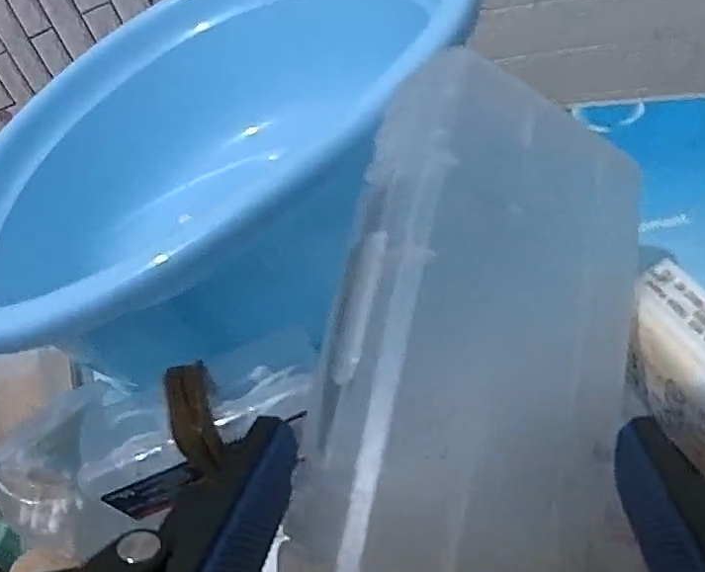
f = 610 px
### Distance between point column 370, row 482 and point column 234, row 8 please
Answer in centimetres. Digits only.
29.4

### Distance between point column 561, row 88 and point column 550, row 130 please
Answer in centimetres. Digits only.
72.5

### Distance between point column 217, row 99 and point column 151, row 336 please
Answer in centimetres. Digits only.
20.4

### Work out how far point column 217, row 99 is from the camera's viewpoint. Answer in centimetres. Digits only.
33.2

